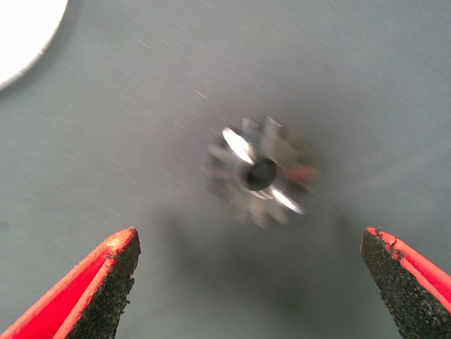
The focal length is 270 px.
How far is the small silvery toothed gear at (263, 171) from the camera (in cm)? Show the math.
Real size ≈ 4.7 cm
Edge pixels: (218, 194), (309, 148)
Size in pixels = √((309 − 218)² + (194 − 148)²) = 102 px
Distance = focal length × real size ÷ size in pixels = 270 × 4.7 ÷ 102 = 12.4 cm
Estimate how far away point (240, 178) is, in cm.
11.6
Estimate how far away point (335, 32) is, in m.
0.113
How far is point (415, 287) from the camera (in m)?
0.072
